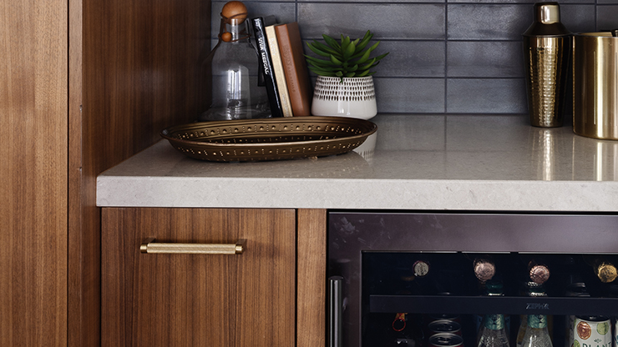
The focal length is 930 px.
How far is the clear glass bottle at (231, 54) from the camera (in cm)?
181.9
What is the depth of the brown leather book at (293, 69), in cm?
184.5
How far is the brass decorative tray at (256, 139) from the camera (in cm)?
155.2
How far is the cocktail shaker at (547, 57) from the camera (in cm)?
186.0
